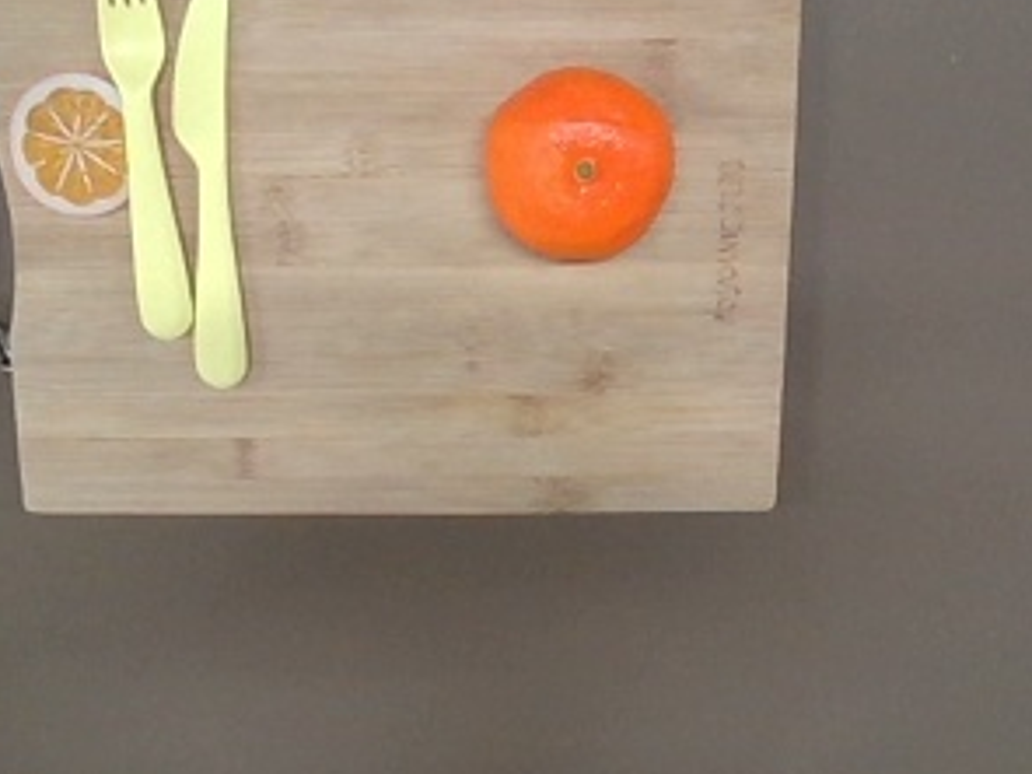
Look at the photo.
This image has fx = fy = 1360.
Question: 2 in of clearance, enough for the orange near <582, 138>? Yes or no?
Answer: no

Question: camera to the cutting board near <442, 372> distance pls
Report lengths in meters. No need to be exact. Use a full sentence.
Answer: The cutting board near <442, 372> lies at roughly 0.58 m from the camera.

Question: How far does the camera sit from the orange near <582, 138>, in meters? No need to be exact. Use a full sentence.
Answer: From where the picture was taken, the orange near <582, 138> is about 0.50 m away.

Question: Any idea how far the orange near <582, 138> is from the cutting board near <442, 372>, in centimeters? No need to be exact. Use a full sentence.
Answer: The distance of the orange near <582, 138> from the cutting board near <442, 372> is about 13 cm.

